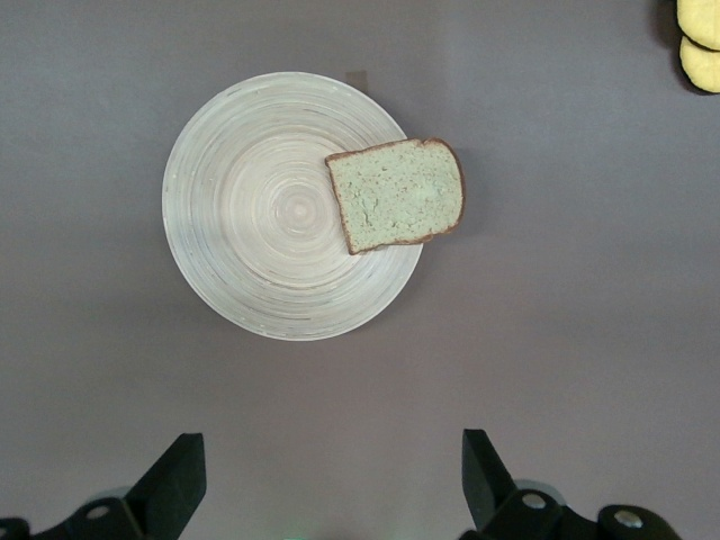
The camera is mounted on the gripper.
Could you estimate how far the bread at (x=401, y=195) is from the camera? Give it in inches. about 18.5 in
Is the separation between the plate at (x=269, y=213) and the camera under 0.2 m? no
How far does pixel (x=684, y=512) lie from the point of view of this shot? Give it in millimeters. about 616 mm
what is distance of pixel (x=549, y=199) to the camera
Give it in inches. about 20.3 in
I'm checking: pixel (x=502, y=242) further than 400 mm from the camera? yes
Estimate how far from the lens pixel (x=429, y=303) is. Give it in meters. about 0.555 m
